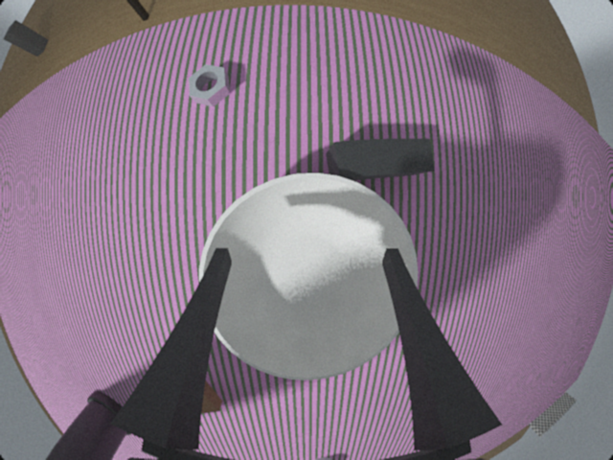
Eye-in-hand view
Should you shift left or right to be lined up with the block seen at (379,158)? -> Right
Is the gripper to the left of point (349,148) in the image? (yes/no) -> Yes
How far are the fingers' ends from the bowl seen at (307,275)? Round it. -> 7 cm
